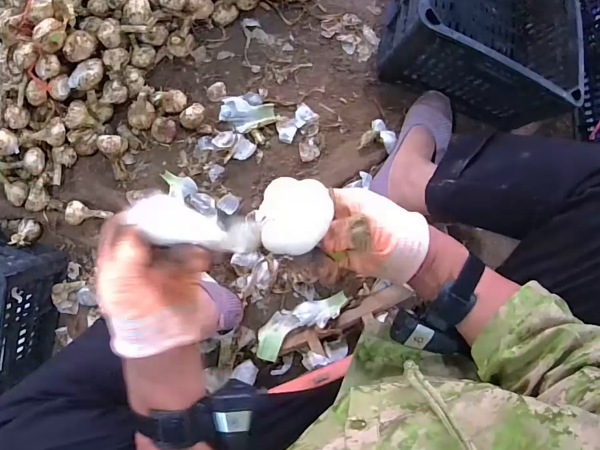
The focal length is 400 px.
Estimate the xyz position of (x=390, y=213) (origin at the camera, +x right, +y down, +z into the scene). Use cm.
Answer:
(7.8, -0.9, 33.6)

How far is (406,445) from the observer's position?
226 millimetres

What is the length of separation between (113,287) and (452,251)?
0.930ft

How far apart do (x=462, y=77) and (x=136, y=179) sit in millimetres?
572

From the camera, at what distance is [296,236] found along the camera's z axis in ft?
0.983

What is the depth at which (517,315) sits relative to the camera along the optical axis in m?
0.310

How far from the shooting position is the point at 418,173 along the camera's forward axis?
561 millimetres

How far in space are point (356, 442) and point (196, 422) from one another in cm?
12.6

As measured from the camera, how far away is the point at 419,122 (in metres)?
0.629

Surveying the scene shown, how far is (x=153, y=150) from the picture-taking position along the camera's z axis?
0.637 meters

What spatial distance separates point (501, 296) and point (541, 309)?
0.042 meters

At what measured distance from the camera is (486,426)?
20.8cm

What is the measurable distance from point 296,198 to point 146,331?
15.1cm

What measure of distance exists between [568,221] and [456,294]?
15.5 centimetres

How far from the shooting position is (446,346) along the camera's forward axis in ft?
1.214

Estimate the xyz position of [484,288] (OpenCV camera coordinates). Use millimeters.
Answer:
(171, 58, 333)

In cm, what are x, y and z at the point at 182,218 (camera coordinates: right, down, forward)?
(-8.4, -0.4, 27.5)

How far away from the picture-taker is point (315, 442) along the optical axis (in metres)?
0.290
